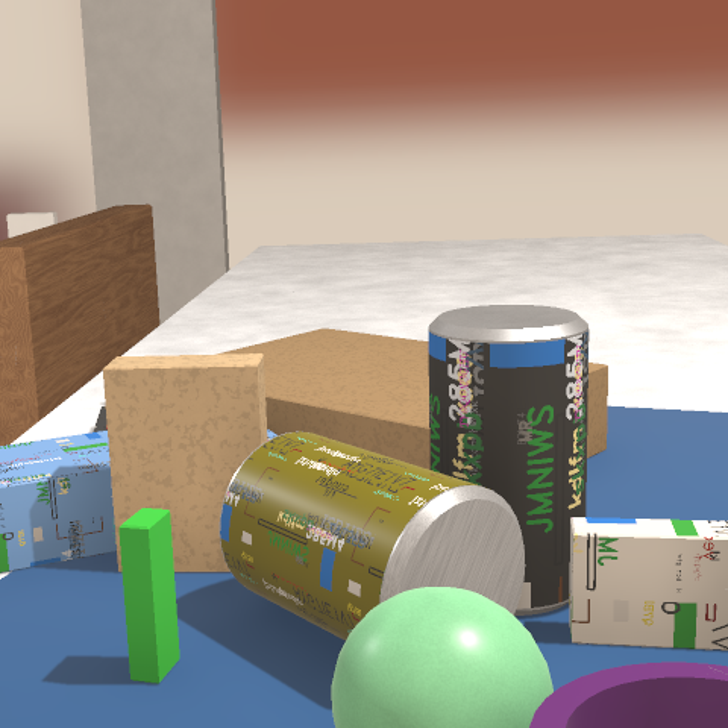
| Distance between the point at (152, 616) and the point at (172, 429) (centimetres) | 11.5 |
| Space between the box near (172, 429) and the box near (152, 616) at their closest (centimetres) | 8.4 |
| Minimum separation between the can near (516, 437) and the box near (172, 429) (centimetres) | 7.7 |
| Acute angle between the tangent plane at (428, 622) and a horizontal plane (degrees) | 23 |
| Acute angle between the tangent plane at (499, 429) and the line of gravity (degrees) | 0 |
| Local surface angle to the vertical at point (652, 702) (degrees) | 0 |
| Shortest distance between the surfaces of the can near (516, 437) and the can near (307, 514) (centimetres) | 0.4 |
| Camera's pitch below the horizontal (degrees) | 13 |
